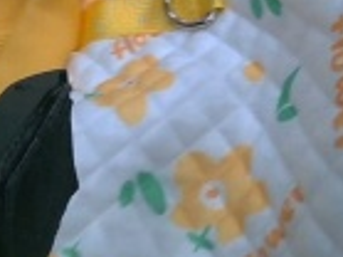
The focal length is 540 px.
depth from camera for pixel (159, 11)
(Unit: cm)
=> About 18.2 cm
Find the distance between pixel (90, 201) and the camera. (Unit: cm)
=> About 15.5 cm
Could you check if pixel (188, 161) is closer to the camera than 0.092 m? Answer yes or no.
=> No
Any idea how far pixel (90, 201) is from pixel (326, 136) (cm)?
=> About 6.8 cm
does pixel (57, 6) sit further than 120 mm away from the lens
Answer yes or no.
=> Yes
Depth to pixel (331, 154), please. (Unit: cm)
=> About 12.9 cm
